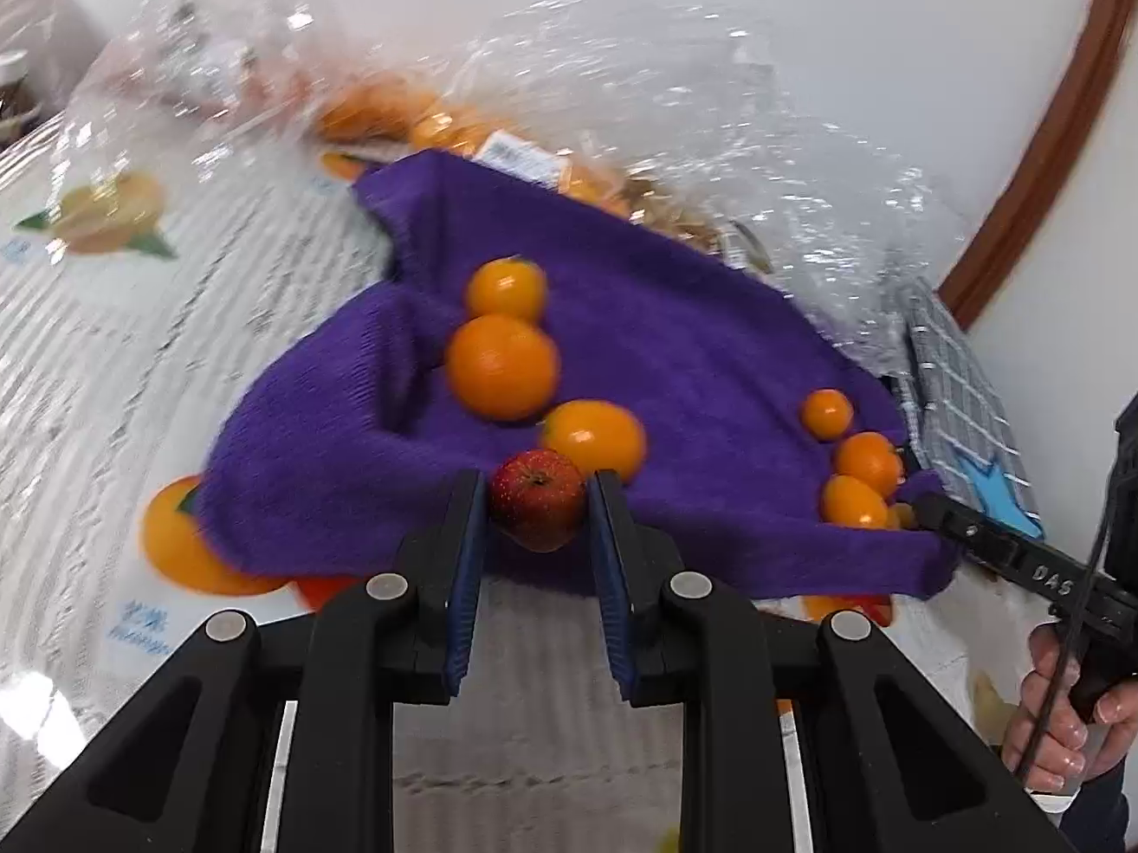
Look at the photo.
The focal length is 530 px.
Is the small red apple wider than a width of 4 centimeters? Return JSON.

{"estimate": false}

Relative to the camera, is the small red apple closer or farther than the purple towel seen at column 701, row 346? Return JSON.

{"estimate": "closer"}

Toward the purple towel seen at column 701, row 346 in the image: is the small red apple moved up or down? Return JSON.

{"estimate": "up"}

